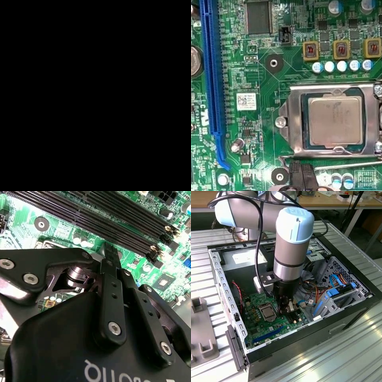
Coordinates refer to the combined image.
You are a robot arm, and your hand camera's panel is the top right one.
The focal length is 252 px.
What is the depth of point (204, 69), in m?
0.157
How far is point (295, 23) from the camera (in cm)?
15.8
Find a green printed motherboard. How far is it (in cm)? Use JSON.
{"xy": [246, 128], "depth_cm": 16.7}
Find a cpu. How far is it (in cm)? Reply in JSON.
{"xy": [335, 121], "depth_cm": 15.5}
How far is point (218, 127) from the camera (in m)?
0.159
